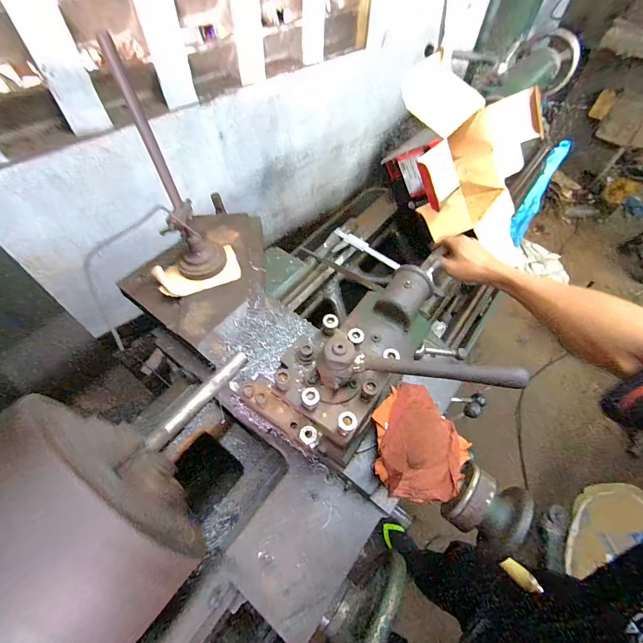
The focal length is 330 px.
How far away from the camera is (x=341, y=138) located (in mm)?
1794

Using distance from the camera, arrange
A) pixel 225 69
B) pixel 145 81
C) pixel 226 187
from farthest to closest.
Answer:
pixel 226 187, pixel 225 69, pixel 145 81

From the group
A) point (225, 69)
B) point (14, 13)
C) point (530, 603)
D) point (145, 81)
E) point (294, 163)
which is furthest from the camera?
point (294, 163)

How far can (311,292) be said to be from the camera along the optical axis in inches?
27.56

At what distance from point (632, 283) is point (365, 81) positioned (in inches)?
77.14

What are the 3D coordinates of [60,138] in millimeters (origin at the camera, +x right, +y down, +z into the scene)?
(-815, -569, 1027)

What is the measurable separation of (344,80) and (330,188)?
1.873 feet

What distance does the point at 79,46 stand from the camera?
917 mm

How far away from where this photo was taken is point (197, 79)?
1157 mm

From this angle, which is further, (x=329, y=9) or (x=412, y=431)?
(x=329, y=9)

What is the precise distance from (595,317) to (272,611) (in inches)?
21.01

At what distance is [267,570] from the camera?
42.3 cm

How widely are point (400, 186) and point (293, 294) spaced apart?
40.2 centimetres

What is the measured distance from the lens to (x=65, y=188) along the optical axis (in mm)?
1066

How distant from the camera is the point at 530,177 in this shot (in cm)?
102.3

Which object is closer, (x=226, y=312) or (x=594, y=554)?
(x=226, y=312)

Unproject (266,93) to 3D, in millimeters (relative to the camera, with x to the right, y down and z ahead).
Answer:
(-220, -917, 1326)

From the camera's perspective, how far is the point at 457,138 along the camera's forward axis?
86.2 cm

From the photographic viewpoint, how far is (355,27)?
4.657ft

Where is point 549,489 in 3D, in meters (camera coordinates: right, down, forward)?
(0.931, 0.686, 1.343)

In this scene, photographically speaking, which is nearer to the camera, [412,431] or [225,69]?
[412,431]

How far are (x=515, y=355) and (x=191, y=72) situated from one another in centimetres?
184.8

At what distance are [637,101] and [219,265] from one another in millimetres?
2711
